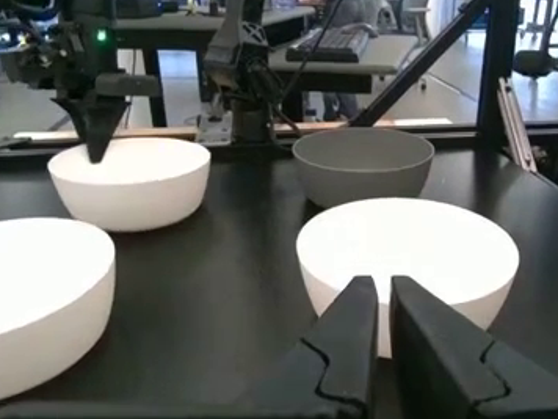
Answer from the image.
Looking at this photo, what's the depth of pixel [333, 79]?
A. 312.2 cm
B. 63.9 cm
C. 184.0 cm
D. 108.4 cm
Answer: D
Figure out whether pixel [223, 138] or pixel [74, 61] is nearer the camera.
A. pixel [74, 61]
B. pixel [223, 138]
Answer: A
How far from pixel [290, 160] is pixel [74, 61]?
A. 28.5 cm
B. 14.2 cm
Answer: A
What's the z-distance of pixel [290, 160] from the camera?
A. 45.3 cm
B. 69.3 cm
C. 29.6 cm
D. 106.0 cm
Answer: B
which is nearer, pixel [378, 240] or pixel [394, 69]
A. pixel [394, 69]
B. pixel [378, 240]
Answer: B
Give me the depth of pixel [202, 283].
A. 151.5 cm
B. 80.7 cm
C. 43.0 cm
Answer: C
